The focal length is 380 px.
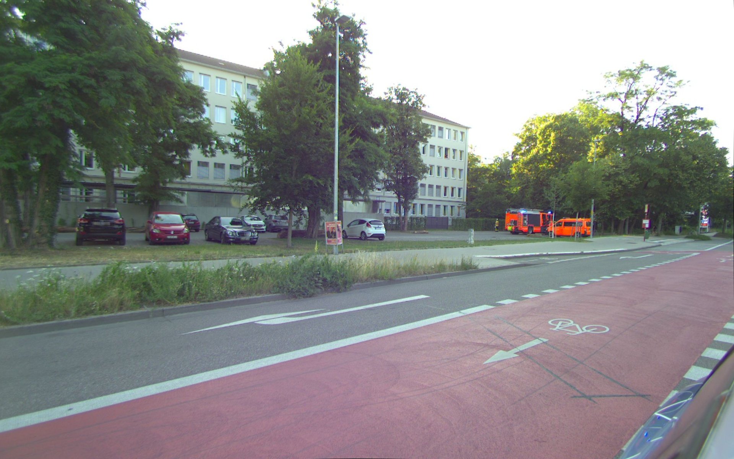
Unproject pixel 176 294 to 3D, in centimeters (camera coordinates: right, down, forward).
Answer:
(-344, 123, 704)

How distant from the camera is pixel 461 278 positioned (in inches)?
418

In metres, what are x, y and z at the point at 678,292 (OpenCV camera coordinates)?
(7.14, 1.46, 8.57)

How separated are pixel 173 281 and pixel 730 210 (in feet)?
258

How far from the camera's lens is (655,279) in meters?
10.5

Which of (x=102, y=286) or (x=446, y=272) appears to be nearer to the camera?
(x=102, y=286)

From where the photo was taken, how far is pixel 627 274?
11565 mm

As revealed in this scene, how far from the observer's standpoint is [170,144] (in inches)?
1181

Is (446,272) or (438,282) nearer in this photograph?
(438,282)

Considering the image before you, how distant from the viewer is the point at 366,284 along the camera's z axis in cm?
924

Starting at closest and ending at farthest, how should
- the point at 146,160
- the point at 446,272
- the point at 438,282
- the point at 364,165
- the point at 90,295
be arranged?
the point at 90,295 → the point at 438,282 → the point at 446,272 → the point at 364,165 → the point at 146,160

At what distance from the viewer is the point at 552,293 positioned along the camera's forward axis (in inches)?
322

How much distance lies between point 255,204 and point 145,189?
725 inches

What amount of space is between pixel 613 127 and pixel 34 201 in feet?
193

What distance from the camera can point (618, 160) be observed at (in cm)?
4495

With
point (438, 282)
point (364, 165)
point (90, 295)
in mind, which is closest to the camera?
point (90, 295)

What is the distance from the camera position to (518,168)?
74650 millimetres

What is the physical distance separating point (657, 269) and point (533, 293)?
812 centimetres

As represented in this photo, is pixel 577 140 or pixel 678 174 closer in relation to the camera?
pixel 678 174

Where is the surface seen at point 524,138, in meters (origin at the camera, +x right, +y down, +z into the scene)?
(29.81, -15.30, 69.75)

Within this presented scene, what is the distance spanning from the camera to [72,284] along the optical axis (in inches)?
241

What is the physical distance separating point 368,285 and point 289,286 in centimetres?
214

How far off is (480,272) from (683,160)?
4745 centimetres
